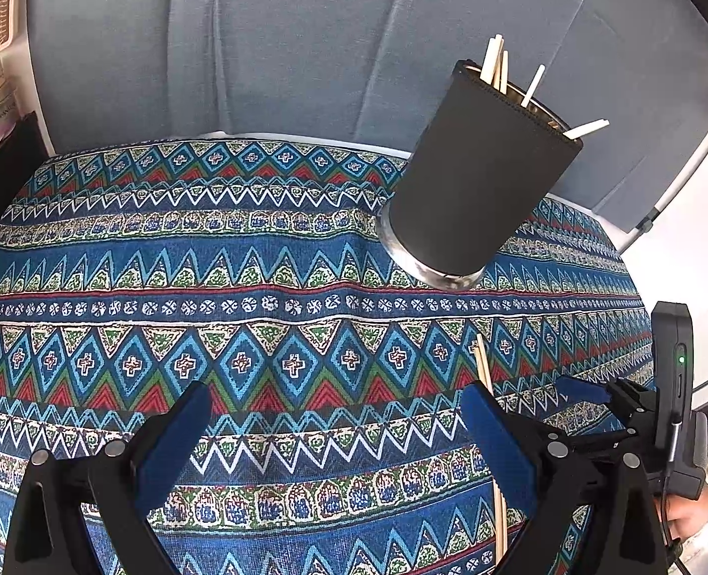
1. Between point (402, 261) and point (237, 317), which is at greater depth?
point (402, 261)
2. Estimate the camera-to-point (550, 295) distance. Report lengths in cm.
approximately 31.4 centimetres
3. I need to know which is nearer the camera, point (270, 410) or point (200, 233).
point (270, 410)
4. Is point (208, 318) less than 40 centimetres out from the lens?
yes
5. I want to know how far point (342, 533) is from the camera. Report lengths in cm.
approximately 14.0 centimetres
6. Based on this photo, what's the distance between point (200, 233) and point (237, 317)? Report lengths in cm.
approximately 8.2 centimetres
